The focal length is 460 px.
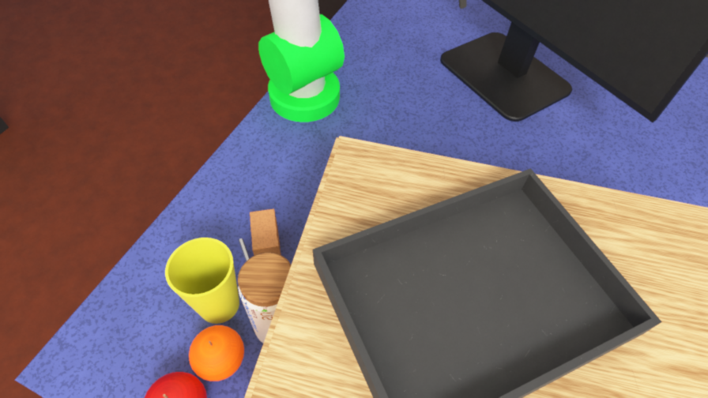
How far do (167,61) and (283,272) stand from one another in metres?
1.94

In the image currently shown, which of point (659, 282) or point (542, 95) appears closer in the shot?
point (659, 282)

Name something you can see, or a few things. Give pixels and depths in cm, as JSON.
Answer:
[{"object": "cup", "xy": [202, 275], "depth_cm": 59.6}, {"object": "box", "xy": [265, 232], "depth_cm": 63.0}, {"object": "tray", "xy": [478, 295], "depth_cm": 42.0}, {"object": "monitor", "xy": [592, 41], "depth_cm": 71.4}]

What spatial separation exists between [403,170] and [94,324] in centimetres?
44.2

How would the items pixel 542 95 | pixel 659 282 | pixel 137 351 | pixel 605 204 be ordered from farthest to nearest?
pixel 542 95, pixel 137 351, pixel 605 204, pixel 659 282

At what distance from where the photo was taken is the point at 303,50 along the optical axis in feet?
2.38

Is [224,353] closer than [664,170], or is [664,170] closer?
[224,353]

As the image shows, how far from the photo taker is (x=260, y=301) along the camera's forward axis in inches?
18.60

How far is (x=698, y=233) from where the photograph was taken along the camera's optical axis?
47.1 centimetres

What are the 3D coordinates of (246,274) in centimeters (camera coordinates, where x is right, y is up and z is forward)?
(-11.4, -8.0, 48.8)

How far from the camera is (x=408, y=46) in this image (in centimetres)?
95.2

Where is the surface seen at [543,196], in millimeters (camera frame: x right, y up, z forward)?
(189, 3, 463)

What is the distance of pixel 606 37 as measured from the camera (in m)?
0.69

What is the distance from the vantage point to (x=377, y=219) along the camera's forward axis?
469 mm

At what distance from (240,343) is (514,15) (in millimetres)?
701

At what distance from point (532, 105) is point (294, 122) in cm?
43.3

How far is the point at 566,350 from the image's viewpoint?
39.4cm

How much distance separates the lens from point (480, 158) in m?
0.78
